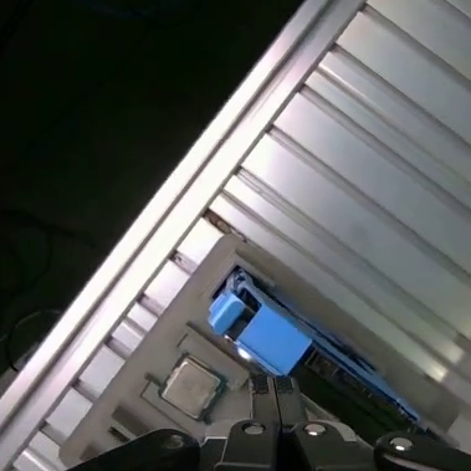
Prompt: Any idea how wide the square silver processor chip at 192,388 is?
Response: Approximately 1.4 inches

Prompt: Give the depth of the square silver processor chip at 192,388 relative to the camera.
Response: Approximately 13.6 inches

